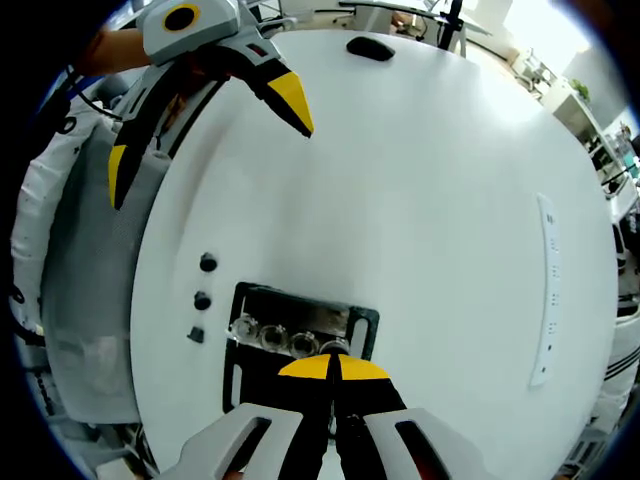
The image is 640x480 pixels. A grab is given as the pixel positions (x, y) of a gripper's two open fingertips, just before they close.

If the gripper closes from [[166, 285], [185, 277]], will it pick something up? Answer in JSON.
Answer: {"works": false, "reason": "misses"}

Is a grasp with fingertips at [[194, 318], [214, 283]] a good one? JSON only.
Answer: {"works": true}

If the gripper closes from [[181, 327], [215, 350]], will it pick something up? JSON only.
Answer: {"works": true}

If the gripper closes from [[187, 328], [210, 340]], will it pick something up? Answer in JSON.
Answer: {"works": true}

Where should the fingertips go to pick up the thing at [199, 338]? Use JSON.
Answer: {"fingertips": [[179, 323], [219, 347]]}

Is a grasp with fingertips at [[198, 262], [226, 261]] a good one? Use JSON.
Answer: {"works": true}

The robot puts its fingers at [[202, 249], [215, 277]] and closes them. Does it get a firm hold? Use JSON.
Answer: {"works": true}

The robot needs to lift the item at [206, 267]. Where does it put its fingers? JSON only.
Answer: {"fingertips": [[193, 264], [231, 262]]}

